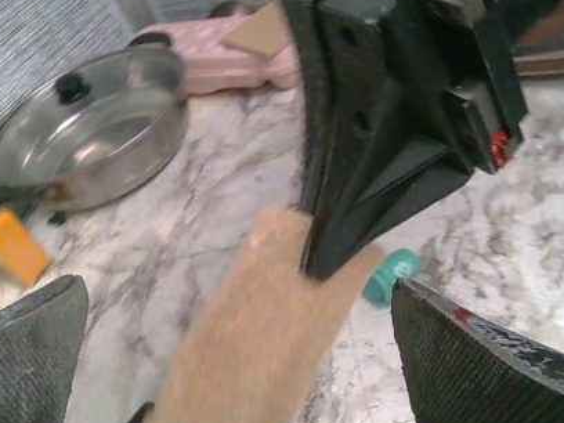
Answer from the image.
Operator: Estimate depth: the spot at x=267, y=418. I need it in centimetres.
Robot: Around 25.4 centimetres.
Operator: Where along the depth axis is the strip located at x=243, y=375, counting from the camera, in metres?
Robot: Around 0.239 metres.
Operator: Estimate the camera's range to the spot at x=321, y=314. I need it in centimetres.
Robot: Around 25.8 centimetres.
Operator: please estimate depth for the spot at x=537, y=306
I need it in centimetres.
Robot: Around 40.2 centimetres.
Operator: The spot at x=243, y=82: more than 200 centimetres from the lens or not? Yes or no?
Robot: No.
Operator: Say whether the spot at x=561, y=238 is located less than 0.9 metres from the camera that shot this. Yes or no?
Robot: Yes.
